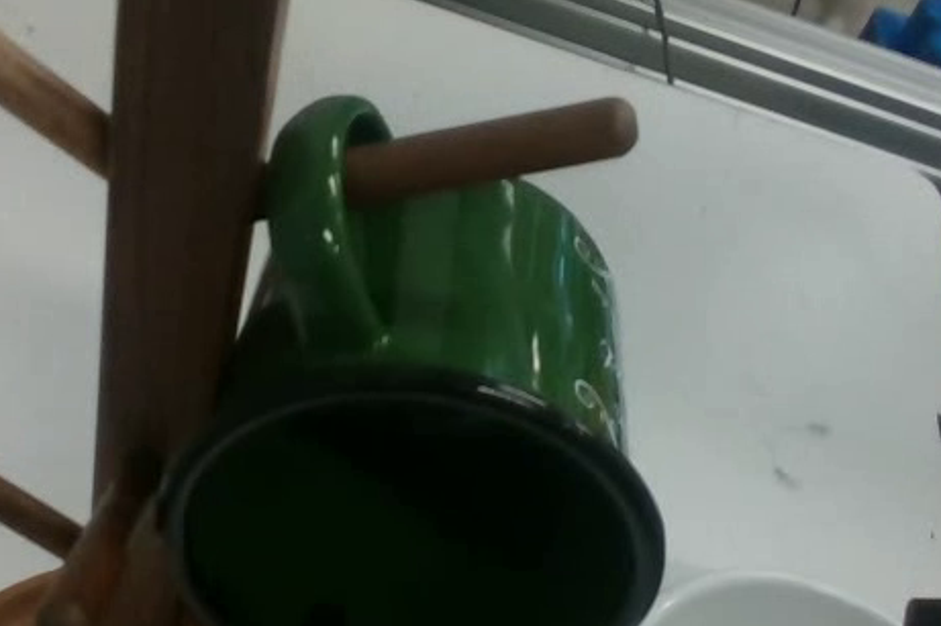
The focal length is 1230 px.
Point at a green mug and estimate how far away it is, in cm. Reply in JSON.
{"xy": [409, 467], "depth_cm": 26.3}
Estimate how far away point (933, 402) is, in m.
0.63
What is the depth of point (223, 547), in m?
0.25
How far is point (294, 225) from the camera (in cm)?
19.4
